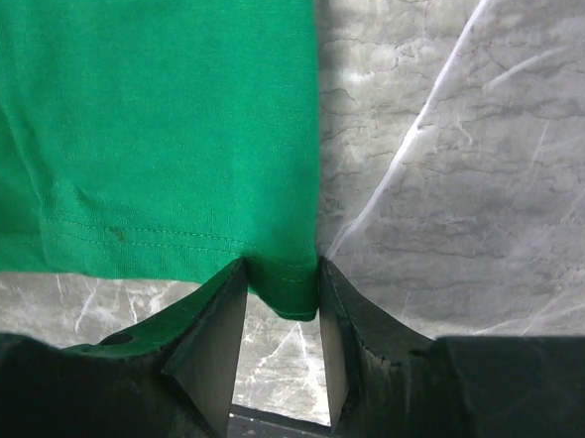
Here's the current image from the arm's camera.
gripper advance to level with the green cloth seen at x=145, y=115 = 1.2 inches
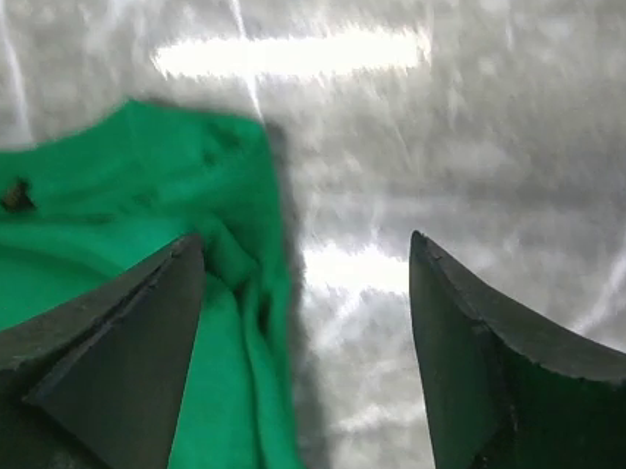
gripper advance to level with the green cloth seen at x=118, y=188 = 2.4 inches
